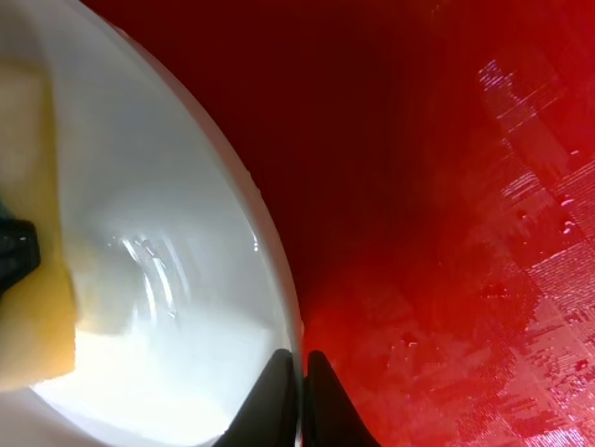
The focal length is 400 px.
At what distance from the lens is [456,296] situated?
9.0 cm

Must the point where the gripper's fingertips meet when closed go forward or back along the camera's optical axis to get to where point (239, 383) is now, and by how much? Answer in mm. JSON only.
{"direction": "forward", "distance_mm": 29}

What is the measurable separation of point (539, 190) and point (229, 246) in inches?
2.85

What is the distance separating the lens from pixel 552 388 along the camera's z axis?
0.294 ft

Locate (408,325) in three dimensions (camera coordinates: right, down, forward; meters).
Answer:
(0.027, 0.025, 0.097)

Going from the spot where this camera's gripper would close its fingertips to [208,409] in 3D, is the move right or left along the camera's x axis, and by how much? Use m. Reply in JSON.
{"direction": "left", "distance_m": 0.029}

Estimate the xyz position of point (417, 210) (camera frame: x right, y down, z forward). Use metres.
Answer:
(0.026, -0.003, 0.087)

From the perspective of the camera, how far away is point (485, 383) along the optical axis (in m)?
0.095

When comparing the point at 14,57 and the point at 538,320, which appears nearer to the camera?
the point at 538,320

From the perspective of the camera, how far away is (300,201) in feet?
0.315

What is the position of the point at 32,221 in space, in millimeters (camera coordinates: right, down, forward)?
(-82, -1, 124)

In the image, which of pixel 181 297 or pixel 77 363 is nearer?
pixel 181 297

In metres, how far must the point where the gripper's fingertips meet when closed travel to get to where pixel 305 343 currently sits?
0.016

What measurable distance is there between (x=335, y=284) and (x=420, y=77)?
5.1cm

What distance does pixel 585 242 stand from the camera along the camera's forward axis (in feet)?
0.252

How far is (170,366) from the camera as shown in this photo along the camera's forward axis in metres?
0.134

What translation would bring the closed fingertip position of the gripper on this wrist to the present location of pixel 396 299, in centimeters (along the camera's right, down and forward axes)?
(2.4, -1.6, 0.1)

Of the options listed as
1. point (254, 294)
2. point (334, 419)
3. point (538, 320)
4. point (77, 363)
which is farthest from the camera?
point (77, 363)

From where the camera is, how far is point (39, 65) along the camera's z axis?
10.9 cm

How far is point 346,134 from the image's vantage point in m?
0.087

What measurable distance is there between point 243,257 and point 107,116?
0.052 m

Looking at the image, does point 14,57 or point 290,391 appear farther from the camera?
point 14,57

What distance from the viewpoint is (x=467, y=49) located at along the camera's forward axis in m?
0.073

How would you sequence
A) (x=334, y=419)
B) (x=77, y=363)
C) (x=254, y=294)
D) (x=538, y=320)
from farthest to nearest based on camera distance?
(x=77, y=363)
(x=254, y=294)
(x=538, y=320)
(x=334, y=419)

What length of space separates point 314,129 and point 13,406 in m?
0.183

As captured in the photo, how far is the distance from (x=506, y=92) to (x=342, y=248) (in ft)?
0.154
